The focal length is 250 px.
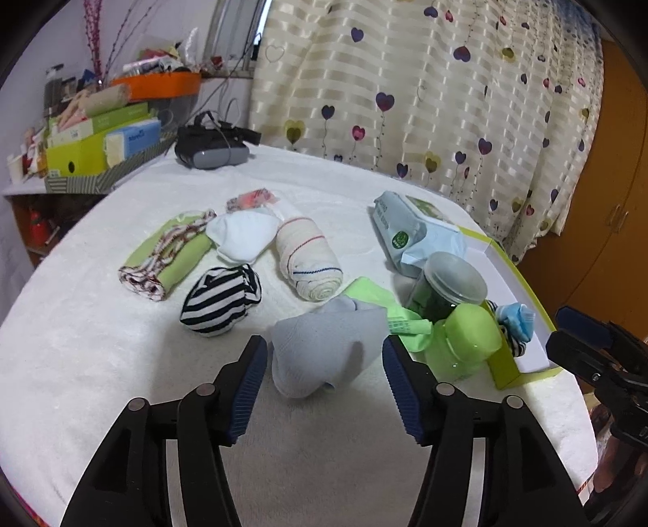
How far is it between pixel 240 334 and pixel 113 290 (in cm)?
13.2

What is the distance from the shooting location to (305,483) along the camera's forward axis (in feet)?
0.364

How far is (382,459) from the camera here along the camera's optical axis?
0.429 feet

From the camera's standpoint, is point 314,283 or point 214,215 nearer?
point 314,283

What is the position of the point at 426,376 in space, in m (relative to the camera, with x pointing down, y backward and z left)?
(0.038, -0.083, -0.039)

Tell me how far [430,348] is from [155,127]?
2.087 feet

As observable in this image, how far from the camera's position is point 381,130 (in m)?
0.691

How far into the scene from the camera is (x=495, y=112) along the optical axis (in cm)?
59.9

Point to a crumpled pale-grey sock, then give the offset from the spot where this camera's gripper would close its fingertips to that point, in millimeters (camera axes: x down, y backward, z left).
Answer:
(324, 345), offset (7, -15, -1)

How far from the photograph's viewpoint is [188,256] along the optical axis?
19.8 cm

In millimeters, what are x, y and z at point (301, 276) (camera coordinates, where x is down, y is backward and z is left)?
(1, -203, 18)

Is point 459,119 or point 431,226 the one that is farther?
point 459,119

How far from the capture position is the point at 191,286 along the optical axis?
0.657 feet

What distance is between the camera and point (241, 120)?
0.654 metres

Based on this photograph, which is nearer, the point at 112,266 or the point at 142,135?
the point at 112,266

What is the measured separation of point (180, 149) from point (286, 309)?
1.260 feet

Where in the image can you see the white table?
[81,345]

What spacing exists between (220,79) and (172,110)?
188mm

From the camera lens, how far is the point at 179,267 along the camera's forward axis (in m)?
0.186
